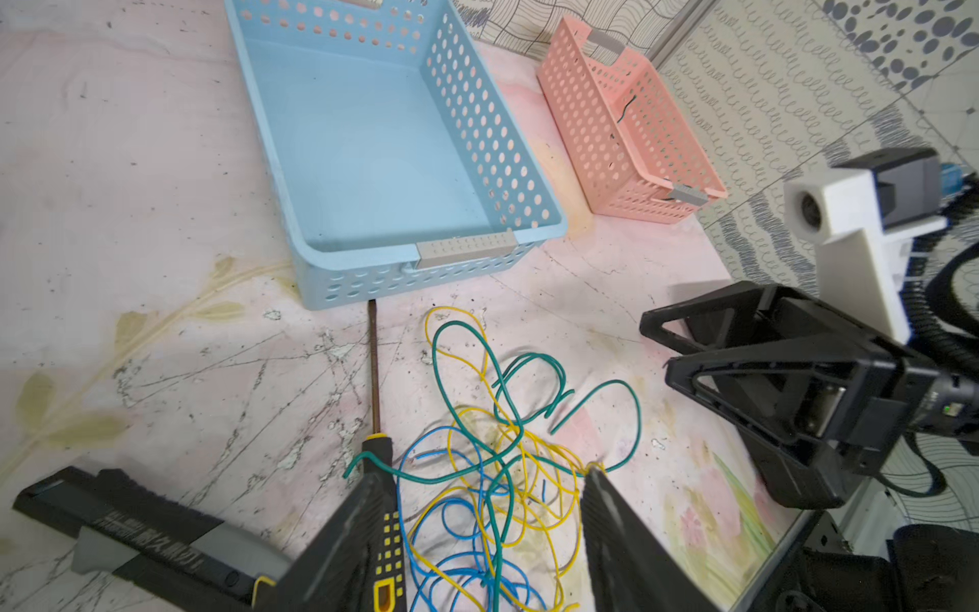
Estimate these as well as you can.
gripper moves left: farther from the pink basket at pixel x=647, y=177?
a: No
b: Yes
b

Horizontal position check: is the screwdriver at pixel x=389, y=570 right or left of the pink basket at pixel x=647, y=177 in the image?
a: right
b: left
b

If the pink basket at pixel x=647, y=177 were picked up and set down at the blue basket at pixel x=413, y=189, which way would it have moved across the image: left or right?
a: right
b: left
b

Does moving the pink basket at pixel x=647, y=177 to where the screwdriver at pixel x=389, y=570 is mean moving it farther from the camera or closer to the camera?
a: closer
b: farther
a

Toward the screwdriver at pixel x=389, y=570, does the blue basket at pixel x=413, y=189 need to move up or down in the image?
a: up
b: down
b

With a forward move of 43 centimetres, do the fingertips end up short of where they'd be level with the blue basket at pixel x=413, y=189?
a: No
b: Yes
a

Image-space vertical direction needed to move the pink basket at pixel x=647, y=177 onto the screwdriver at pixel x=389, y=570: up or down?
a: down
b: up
a

